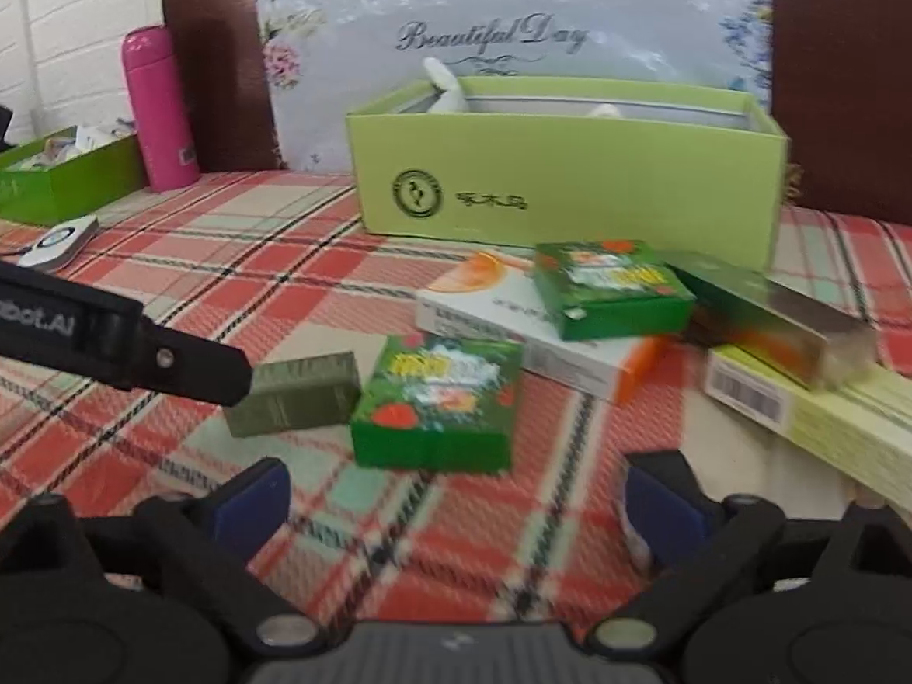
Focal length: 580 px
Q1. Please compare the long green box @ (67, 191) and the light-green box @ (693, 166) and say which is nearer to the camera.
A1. The light-green box.

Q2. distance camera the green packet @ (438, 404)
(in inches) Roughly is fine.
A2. Approx. 9 inches.

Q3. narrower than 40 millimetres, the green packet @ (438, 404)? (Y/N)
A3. N.

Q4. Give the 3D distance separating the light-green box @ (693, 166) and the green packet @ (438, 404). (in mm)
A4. Approx. 206 millimetres.

